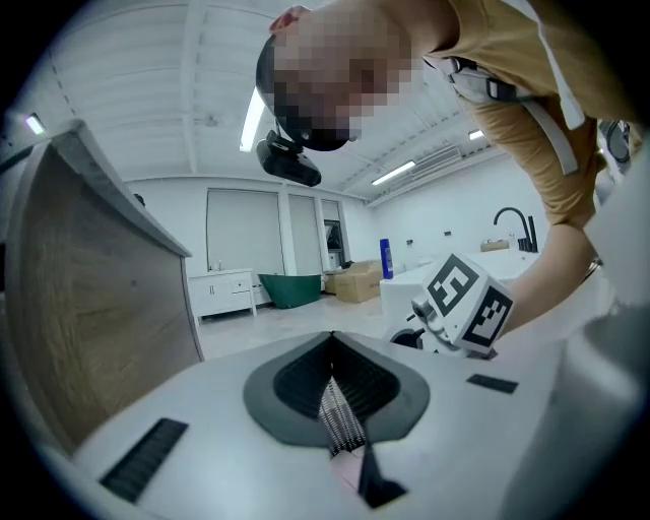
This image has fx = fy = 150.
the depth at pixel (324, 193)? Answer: Pixel (324, 193) sits about 13.6 feet away.
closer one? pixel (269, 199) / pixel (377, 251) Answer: Pixel (269, 199), I think.
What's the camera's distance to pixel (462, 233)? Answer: Close to 10.0 feet.
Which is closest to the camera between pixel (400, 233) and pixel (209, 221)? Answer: Pixel (209, 221) is nearer.
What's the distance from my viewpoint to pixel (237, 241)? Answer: Its depth is about 9.3 feet.
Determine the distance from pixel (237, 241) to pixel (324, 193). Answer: Looks like 8.6 feet.
